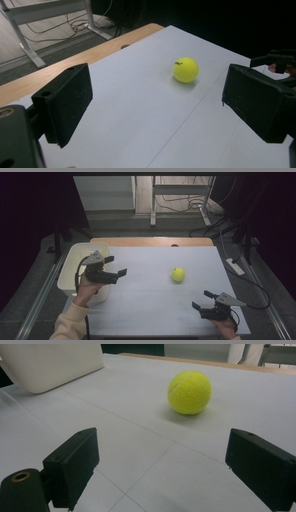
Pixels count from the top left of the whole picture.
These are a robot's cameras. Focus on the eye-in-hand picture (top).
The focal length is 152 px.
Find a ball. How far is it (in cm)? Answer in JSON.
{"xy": [186, 70], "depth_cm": 37.5}
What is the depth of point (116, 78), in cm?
40.2
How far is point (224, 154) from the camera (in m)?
0.282
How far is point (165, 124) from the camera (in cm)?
31.7
